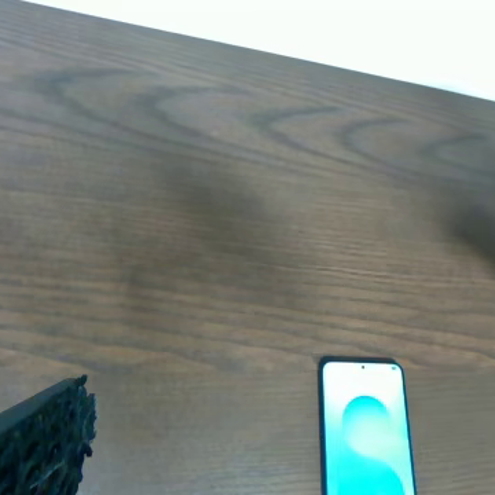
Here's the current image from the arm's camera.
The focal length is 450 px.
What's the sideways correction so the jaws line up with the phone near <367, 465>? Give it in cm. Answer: 5.1 centimetres right.
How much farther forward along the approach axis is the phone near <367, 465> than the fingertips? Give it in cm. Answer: 16.5 centimetres in the pointing direction.
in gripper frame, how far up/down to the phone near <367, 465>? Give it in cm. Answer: Move 23.1 centimetres down.
